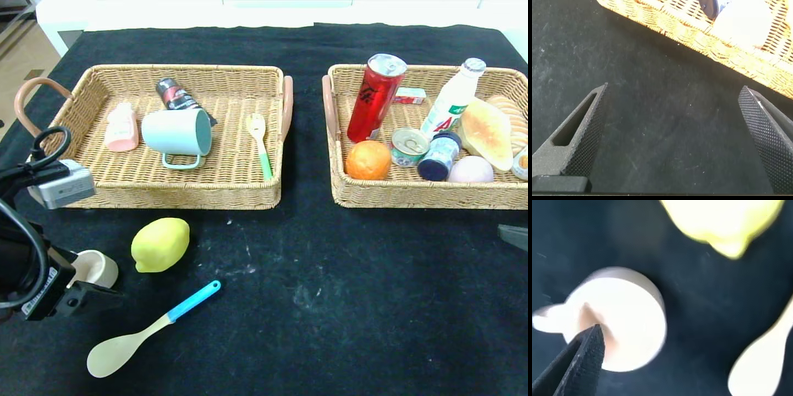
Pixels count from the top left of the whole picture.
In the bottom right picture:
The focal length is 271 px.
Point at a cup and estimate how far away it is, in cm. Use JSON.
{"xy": [616, 318], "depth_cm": 15.2}
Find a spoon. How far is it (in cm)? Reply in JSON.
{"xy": [770, 357], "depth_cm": 20.7}
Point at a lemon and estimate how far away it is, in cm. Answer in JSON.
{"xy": [722, 214], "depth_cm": 11.8}
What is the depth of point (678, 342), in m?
0.20
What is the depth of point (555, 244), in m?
0.16
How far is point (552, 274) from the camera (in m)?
0.17
